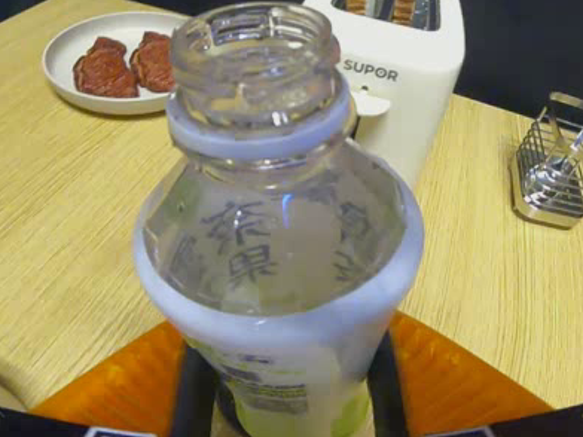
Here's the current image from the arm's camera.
[INFO] the spot at pixel 231,434 depth estimate: 25.2 cm
[INFO] z offset the spot at pixel 357,73 from the spot at pixel 241,211: 20.1 cm
[INFO] viewer distance to the spot at pixel 311,125: 7.6 cm
